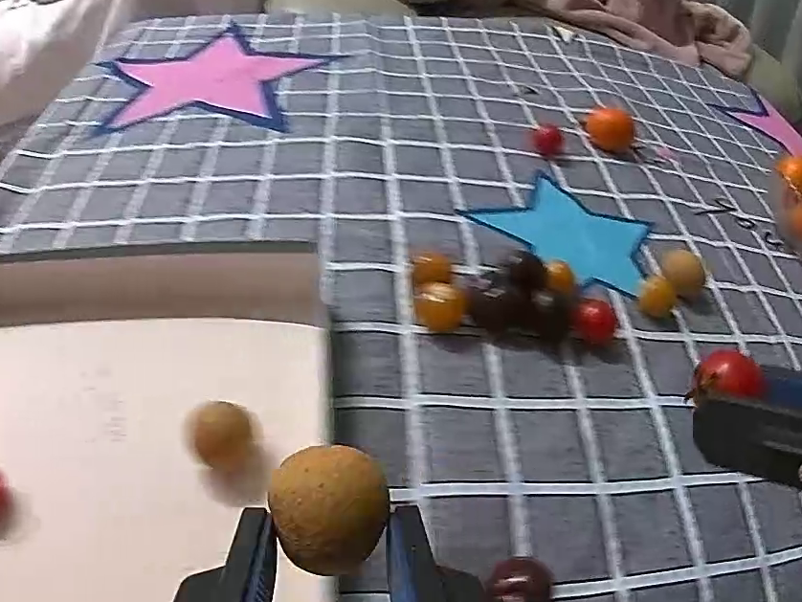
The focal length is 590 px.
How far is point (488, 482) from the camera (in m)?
0.223
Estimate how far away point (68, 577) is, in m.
0.192
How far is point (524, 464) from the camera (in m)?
0.228
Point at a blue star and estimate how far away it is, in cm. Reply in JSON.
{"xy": [566, 227], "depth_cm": 32.6}
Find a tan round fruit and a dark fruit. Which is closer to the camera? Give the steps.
Tan round fruit: pixel (328, 509), depth ~ 10.9 cm
Dark fruit: pixel (518, 581), depth ~ 18.0 cm
Comparison: 10.9 < 18.0
Closer: tan round fruit
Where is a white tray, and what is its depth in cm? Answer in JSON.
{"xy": [125, 284], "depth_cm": 26.8}
